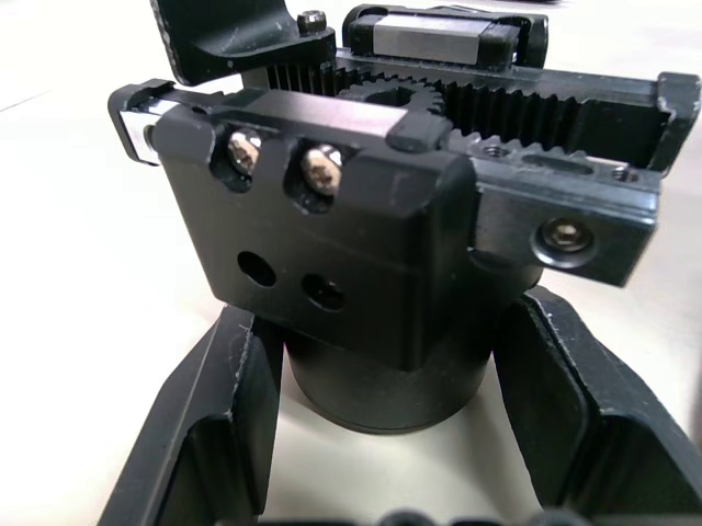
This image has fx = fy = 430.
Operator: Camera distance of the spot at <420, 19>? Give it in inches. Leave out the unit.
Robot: 2.9
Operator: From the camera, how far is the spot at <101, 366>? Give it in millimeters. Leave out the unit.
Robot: 106
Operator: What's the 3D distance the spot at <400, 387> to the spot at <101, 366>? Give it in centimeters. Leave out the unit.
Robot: 7.7
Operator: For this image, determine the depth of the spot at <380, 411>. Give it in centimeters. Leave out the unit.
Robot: 8.1
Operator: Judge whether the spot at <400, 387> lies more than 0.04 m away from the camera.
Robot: Yep
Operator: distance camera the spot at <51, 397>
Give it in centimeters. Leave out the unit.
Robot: 10.0
